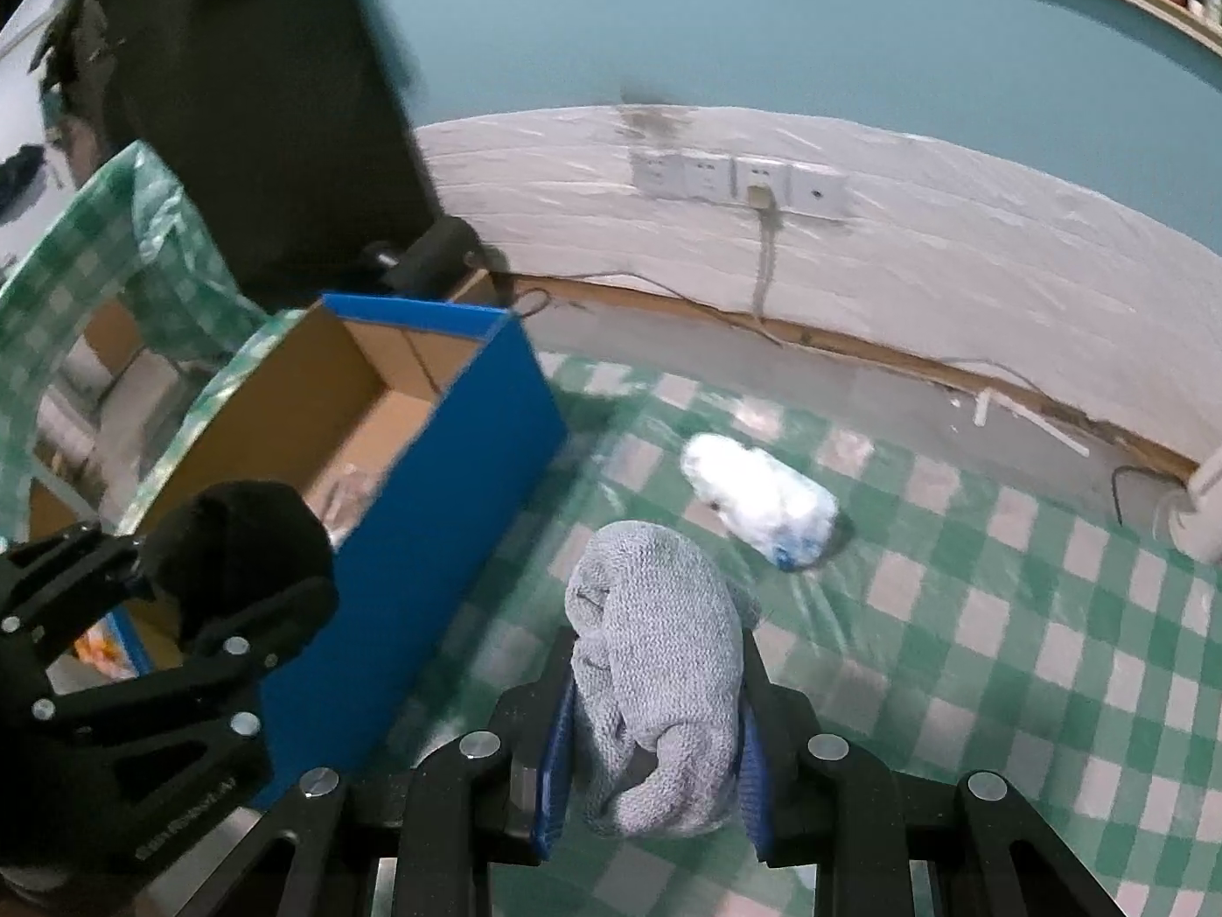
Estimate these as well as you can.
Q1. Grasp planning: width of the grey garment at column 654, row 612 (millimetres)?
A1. 31 mm

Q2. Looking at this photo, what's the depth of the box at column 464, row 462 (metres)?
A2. 0.284 m

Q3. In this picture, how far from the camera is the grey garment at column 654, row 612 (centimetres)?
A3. 9.9 cm

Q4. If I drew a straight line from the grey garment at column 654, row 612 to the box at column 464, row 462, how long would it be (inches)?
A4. 8.6 in

